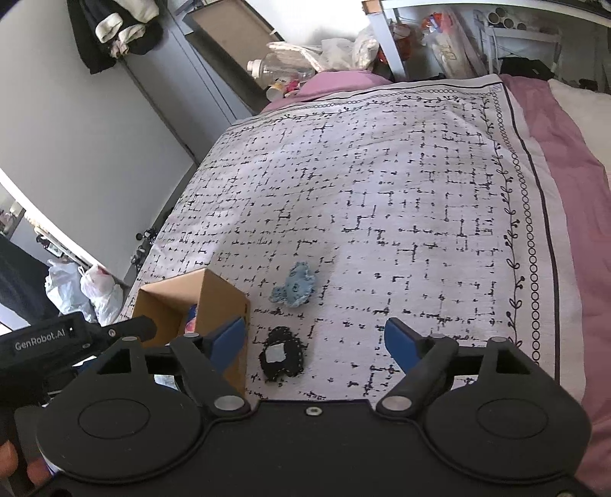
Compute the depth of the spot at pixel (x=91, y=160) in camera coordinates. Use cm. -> Roughly 108.9 cm.
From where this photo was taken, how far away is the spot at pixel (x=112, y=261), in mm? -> 1254 mm.
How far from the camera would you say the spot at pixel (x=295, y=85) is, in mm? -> Roughly 849 mm.
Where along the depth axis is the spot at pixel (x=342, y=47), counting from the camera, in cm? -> Maybe 75.5 cm.
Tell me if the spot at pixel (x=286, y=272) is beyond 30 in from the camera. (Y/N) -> N
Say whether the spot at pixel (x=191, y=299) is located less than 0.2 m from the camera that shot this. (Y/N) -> N
